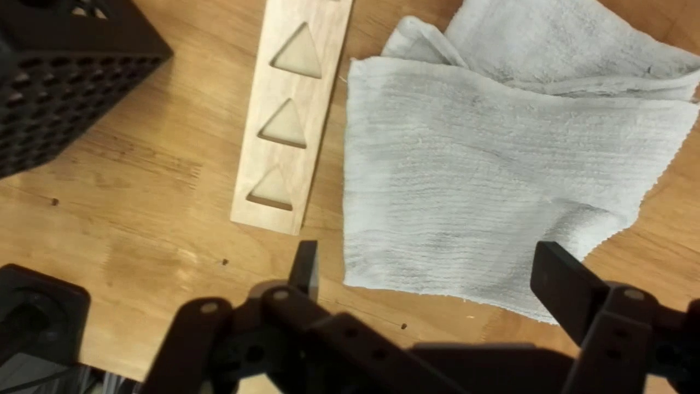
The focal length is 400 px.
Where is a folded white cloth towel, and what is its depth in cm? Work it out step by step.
Location: (486, 158)
Opposite edges: (346, 119), (658, 178)
Span in pixels = √((658 − 346)² + (178 − 119)²) = 318 px
Physical span ≈ 21.4 cm
Distance = focal length × physical span ÷ span in pixels = 400 × 21.4 ÷ 318 = 26.9 cm
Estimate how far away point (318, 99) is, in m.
0.278
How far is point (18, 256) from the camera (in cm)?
33.6
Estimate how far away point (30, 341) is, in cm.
33.3
